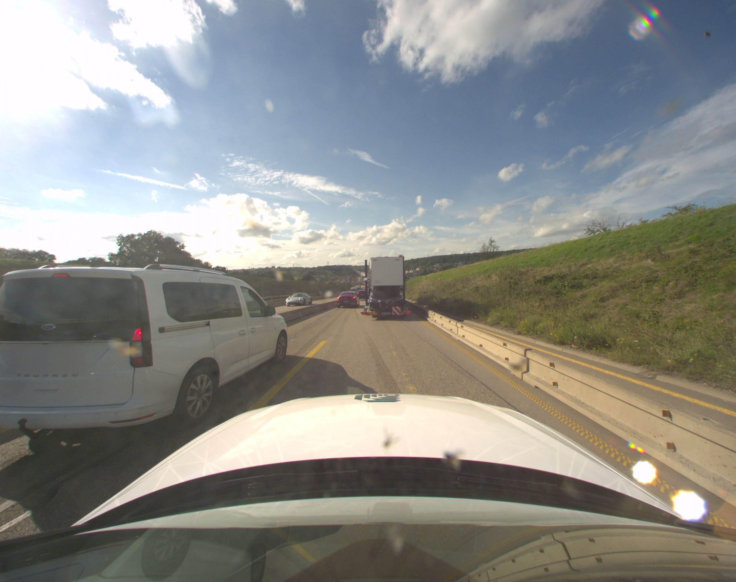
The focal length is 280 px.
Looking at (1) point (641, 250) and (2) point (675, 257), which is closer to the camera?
(2) point (675, 257)

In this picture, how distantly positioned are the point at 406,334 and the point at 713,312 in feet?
26.5

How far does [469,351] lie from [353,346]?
3.02 meters

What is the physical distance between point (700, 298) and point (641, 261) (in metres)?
7.15

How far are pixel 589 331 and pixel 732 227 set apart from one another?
12.0 meters

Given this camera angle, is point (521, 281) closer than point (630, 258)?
No

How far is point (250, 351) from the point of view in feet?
14.9

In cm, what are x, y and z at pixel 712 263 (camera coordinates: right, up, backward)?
(1113, 86, -869)

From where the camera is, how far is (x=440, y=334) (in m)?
9.24

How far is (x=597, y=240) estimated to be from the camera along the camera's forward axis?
22182mm

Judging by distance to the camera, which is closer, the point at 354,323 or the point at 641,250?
the point at 354,323

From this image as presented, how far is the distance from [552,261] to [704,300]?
17583 millimetres

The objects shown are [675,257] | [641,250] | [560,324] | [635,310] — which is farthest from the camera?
[641,250]

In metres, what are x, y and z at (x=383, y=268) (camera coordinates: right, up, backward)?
(0.85, 1.18, -14.62)

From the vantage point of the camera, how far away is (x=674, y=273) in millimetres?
9527

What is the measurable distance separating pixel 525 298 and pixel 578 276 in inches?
116

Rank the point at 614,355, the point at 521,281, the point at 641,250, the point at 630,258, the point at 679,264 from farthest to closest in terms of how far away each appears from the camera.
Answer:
the point at 521,281 → the point at 641,250 → the point at 630,258 → the point at 679,264 → the point at 614,355

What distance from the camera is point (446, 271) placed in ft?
218

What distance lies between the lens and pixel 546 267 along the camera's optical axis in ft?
77.1

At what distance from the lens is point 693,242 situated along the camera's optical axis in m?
11.1

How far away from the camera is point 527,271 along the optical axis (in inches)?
981

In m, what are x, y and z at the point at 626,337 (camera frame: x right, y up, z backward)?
(5.44, -0.97, -5.69)

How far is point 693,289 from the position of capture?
8.71 metres
